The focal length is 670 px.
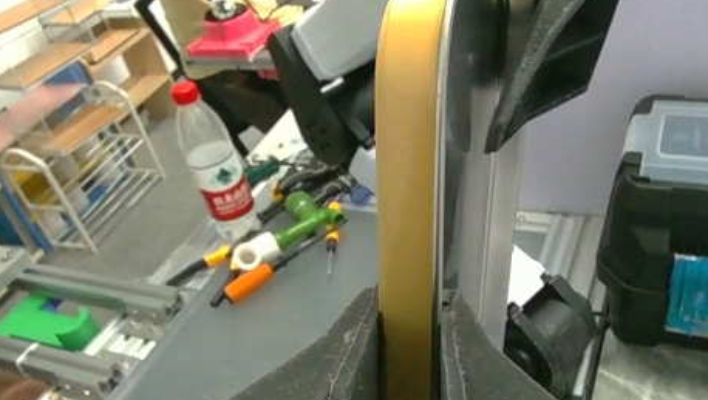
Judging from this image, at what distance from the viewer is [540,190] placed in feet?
2.826

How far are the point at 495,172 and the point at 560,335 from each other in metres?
0.395

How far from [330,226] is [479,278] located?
0.750 m

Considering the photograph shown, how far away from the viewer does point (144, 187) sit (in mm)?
2781

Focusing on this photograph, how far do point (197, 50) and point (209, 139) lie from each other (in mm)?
662

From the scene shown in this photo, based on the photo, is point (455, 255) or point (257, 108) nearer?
point (455, 255)

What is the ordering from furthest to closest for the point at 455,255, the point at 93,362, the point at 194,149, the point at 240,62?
the point at 240,62, the point at 194,149, the point at 93,362, the point at 455,255

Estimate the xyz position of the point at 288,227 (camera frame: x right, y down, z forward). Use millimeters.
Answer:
(-88, 39, 952)

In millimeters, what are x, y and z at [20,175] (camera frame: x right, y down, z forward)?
(-1107, -80, 2398)

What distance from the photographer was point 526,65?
0.212 m

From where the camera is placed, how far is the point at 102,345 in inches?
33.58

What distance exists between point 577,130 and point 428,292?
714 mm

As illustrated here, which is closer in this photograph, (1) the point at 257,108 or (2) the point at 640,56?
(2) the point at 640,56

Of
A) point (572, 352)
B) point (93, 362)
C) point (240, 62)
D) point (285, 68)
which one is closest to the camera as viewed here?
point (572, 352)

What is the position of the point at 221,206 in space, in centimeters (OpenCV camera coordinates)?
(-17.4, 0.9, 92.9)

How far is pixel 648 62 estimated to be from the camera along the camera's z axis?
698 millimetres

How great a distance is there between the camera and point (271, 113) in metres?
1.554

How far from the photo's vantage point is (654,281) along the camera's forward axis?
1.910 ft

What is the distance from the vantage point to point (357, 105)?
1.924ft

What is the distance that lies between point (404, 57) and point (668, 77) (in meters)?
0.669

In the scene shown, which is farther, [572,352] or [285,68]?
[285,68]

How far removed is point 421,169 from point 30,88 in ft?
8.354

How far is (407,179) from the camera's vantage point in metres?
0.126
